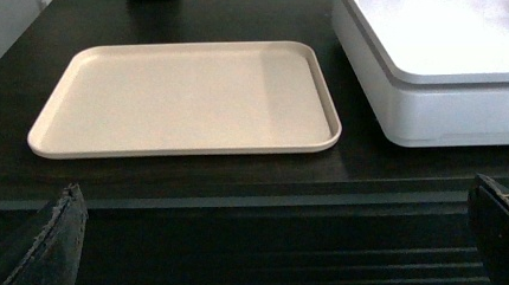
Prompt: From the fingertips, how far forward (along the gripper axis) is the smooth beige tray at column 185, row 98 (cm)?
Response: 37.0 cm forward.

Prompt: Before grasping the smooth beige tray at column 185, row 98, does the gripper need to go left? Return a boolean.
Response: true

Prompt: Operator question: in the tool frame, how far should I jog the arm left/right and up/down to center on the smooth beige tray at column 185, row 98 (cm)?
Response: 5.6 cm left / 21.3 cm down.

